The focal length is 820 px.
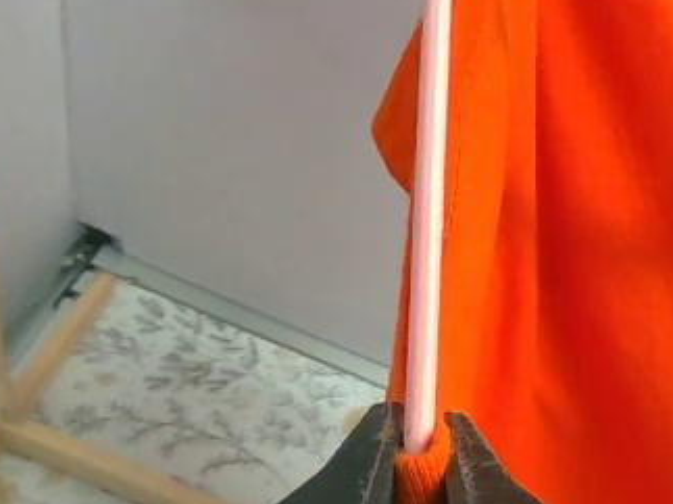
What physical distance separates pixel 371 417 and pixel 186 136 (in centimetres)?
46.6

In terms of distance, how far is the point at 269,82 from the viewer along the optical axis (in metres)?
0.521

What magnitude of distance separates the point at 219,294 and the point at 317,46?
254mm

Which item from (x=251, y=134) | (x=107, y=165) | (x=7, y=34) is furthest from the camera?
(x=107, y=165)

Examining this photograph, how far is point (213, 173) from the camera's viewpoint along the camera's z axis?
59.3 cm

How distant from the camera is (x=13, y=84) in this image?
1.715 ft

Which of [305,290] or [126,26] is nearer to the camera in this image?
[126,26]

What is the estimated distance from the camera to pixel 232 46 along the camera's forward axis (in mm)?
513

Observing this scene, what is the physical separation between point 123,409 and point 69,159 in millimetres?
189

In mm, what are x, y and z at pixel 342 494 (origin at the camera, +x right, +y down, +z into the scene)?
(1, 30, 98)

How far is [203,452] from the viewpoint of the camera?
576mm

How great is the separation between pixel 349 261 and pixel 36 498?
0.263 meters

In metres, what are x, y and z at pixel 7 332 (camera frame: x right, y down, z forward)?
(-0.243, 0.061, 0.631)

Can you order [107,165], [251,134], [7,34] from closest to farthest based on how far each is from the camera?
1. [7,34]
2. [251,134]
3. [107,165]

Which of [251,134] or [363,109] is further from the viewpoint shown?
[251,134]

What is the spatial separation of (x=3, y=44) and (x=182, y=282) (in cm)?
23.4

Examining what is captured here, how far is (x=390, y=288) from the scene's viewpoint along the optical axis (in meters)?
0.611

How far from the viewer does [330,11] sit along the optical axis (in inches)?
18.63

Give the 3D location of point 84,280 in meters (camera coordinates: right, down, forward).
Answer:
(-0.195, 0.023, 0.663)

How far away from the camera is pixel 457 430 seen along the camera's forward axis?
125 mm

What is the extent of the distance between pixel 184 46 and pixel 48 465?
0.928 feet

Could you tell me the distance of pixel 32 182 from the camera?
59.0 centimetres
